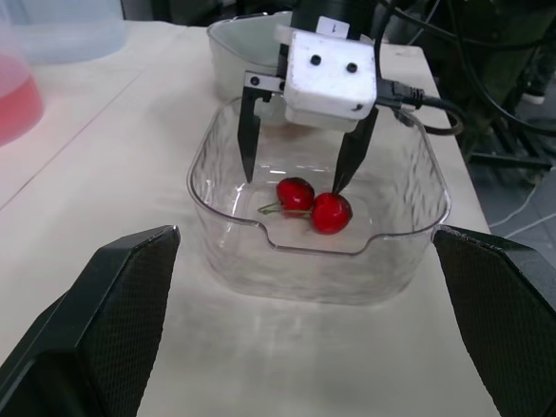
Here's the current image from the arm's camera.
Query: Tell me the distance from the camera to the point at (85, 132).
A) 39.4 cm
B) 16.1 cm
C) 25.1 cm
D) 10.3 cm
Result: A
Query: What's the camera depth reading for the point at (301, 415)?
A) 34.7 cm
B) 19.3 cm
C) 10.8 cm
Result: B
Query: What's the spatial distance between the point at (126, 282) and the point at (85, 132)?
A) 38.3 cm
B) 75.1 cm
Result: A
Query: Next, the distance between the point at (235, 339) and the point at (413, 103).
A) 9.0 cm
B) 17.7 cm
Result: B
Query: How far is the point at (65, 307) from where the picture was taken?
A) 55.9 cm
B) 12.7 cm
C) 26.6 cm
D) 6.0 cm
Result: D
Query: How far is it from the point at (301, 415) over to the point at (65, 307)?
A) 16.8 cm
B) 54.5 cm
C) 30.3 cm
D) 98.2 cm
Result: A
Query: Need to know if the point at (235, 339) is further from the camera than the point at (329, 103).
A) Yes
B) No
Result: A
